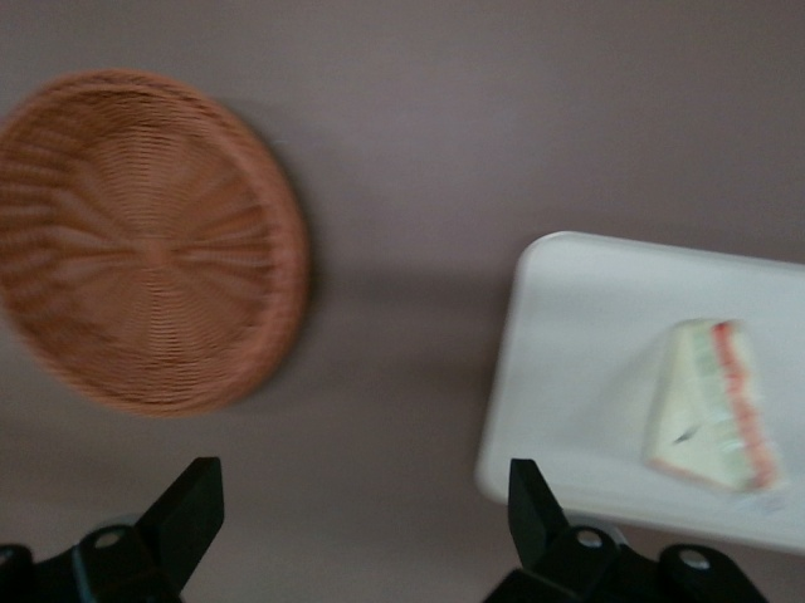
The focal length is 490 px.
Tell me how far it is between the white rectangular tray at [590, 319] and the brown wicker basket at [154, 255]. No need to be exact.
Taking depth into account, the white rectangular tray at [590, 319] and the brown wicker basket at [154, 255] are 16 inches apart.
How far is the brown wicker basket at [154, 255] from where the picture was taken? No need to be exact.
The z-distance from the camera to the brown wicker basket at [154, 255] is 18 inches.
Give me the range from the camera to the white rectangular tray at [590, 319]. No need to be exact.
The distance from the camera to the white rectangular tray at [590, 319] is 17 inches.
